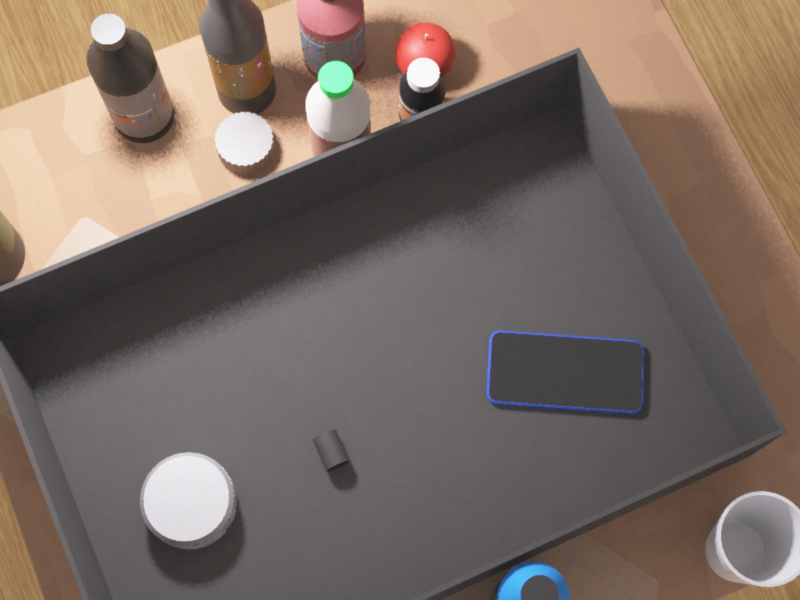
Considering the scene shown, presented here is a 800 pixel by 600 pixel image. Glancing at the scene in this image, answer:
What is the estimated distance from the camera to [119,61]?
1.213m

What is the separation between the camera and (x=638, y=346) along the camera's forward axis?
128.8cm

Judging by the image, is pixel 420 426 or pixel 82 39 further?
pixel 82 39

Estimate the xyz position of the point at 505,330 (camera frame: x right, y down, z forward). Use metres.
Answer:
(0.102, 0.030, 1.300)

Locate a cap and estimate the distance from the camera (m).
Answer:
[245,143], 1.328 m

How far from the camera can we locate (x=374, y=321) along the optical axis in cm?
130.2

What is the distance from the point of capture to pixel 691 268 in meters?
1.201

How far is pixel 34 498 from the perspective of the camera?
1.254m

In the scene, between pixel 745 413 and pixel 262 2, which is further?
pixel 262 2

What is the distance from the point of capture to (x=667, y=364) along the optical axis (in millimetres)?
1292

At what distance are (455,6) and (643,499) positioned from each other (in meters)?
0.558

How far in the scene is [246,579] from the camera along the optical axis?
1.231 meters

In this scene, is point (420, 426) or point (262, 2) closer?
point (420, 426)

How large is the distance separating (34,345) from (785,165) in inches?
55.34

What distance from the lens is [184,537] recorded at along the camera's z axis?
1207 millimetres

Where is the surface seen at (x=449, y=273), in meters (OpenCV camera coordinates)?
(0.048, -0.026, 1.316)

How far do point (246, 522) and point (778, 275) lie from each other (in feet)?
1.866

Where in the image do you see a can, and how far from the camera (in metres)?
[188, 500], 1.216 metres

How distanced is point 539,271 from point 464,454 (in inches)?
7.73
